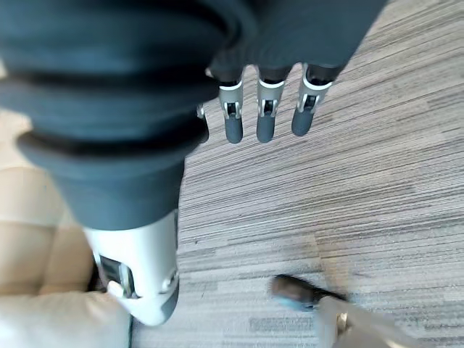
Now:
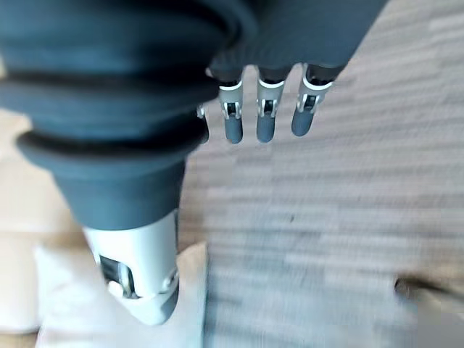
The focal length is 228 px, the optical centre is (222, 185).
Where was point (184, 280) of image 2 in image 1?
[112, 307]
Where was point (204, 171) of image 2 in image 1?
hidden
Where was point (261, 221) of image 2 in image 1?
hidden
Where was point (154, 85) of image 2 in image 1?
on the gripper
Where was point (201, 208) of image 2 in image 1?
hidden
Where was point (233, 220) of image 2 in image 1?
hidden
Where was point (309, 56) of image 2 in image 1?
on the gripper
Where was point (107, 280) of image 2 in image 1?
on the gripper
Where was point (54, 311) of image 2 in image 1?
out of view
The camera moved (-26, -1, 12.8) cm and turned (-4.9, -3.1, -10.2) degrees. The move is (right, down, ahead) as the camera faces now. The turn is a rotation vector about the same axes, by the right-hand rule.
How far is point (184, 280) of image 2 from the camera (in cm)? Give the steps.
Same point in image 1: (112, 307)
Lens distortion: small
Without the rotation = (112, 307) rotated by (4.9, 3.1, 10.2) degrees = (114, 262)
Disparity in x = 114 - 184 = -70 px
Pixels from centre = 114 - 222 = -108 px
Depth = (focal length · move right - pixels from centre · move ahead) / disparity = (228 · (-26) - (-108) · 12.8) / (-70) = (-5928 - (-1382.4)) / (-70) = -4545.6 / (-70) = 64.9 cm
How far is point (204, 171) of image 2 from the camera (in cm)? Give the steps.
Same point in image 1: hidden, so can't triangulate
Estimated depth ≈ 80.8 cm
